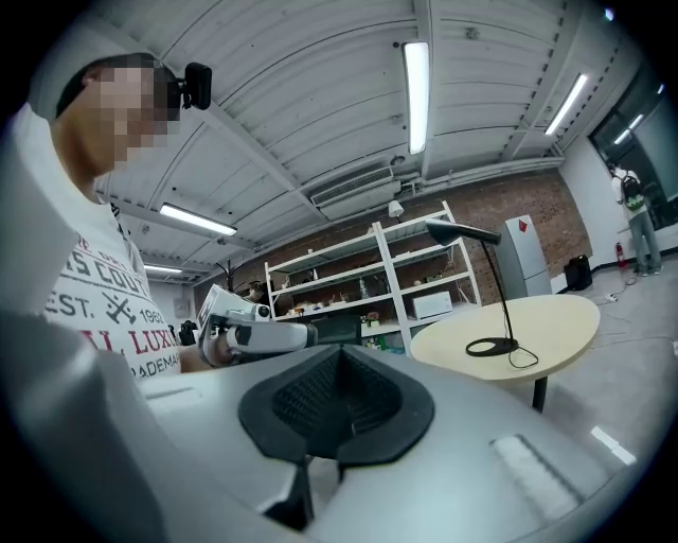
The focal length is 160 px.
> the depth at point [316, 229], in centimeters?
302.5 centimeters
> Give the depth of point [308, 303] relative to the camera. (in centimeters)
265.8 centimeters
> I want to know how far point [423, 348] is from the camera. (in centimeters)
69.5 centimeters
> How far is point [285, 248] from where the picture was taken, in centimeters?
329.1 centimeters
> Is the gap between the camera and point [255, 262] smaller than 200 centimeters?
no
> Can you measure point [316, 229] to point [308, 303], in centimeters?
141.0 centimeters
